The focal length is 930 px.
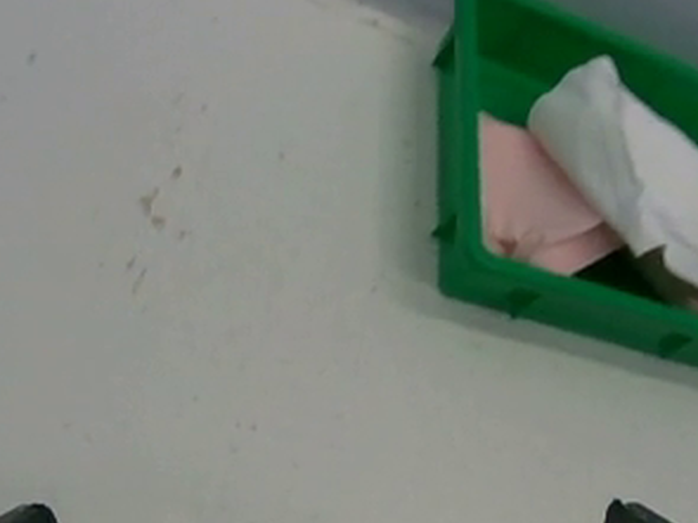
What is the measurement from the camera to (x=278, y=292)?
0.54 metres

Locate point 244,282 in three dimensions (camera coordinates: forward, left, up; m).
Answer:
(0.532, 0.059, -0.013)

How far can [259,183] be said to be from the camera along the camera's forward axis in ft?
1.88

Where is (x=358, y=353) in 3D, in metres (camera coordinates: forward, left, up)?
(0.540, -0.006, -0.055)

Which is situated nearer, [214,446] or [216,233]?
[214,446]

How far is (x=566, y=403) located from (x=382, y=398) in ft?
0.44

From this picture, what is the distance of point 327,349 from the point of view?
20.95 inches

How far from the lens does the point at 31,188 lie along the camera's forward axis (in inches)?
19.98

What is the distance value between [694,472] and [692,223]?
167 millimetres

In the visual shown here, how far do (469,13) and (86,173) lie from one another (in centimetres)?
28.4

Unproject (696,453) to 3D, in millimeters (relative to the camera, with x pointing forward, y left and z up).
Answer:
(611, -239, -131)

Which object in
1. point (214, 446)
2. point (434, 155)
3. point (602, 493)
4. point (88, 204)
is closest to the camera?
point (214, 446)

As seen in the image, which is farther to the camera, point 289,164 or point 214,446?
point 289,164

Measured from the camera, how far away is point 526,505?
532 mm

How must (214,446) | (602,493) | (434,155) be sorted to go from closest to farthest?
(214,446) < (602,493) < (434,155)

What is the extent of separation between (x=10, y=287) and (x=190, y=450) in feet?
0.40

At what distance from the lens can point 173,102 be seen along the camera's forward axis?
0.58 m

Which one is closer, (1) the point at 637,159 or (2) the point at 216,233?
(2) the point at 216,233

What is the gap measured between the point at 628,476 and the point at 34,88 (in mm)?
428

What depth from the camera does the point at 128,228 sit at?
1.705 feet

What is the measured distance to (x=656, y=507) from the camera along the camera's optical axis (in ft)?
1.88

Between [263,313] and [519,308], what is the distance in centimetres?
16.7

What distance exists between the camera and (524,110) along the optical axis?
713mm
